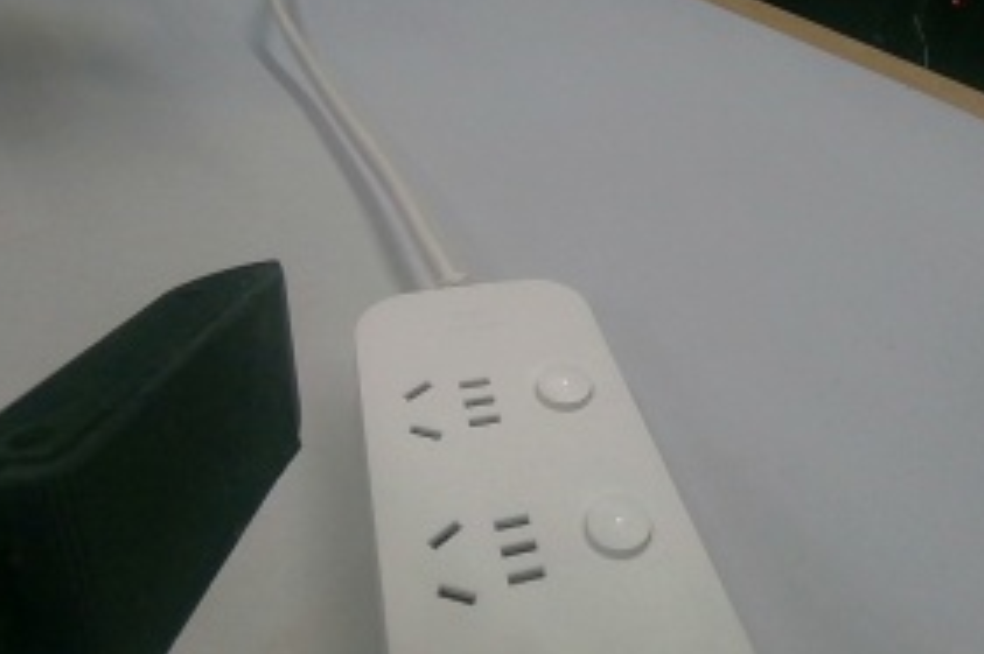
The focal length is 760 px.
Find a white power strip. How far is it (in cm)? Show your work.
Pixel: (541, 547)
Opposite edges: (371, 495), (661, 465)
Apparent size = sqrt((661 - 371)^2 + (495 - 465)^2) = 292 px
Physical size: about 6.7 cm
Distance from the camera = focal length * physical size / apparent size = 760 * 6.7 / 292 = 17.4 cm
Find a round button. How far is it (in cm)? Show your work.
Pixel: (618, 526)
Opposite edges: (603, 498), (631, 555)
Apparent size = sqrt((631 - 603)^2 + (555 - 498)^2) = 64 px
Physical size: about 1.3 cm
Distance from the camera = focal length * physical size / apparent size = 760 * 1.3 / 64 = 15.4 cm
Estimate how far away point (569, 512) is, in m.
0.169
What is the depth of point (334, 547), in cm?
18.8
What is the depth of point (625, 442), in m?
0.186
